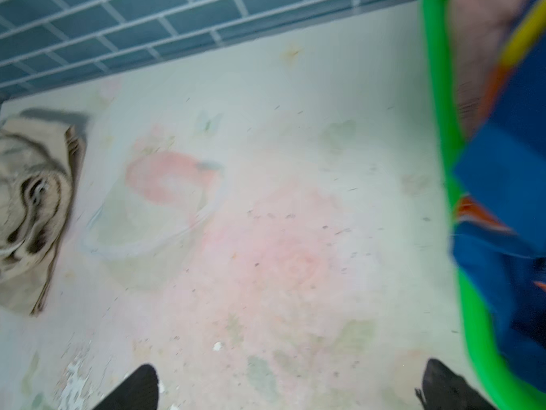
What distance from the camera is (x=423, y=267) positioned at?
0.272 meters

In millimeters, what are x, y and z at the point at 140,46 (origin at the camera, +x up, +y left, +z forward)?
(254, 226, 490)

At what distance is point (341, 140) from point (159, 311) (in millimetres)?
322

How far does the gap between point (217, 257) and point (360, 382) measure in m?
0.215

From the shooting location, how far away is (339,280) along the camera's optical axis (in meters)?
0.299

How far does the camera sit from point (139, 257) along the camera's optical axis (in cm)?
40.4

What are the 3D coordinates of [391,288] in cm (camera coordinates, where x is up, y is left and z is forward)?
(-8.4, -12.7, 27.8)

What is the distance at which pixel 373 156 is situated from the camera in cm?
31.7

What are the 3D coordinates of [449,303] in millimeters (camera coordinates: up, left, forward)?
(-92, -176, 257)

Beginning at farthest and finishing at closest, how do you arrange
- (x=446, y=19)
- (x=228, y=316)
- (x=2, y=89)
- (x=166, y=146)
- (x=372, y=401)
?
(x=2, y=89), (x=166, y=146), (x=228, y=316), (x=372, y=401), (x=446, y=19)

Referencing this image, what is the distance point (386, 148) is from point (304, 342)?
228mm

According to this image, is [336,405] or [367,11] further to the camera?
[367,11]

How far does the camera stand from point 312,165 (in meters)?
0.341

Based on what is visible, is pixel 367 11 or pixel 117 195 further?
pixel 117 195

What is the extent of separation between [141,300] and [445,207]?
404 millimetres

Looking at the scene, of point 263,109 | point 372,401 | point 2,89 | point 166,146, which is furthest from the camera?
point 2,89

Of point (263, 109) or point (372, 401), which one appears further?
point (263, 109)

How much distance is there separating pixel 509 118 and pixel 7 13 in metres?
0.657

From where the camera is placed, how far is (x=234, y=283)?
343 mm

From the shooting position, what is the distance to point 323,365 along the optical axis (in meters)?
0.285

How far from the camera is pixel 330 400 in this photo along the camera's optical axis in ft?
0.900

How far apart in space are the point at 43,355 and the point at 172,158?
0.352 metres

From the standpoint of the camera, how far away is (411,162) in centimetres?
30.0
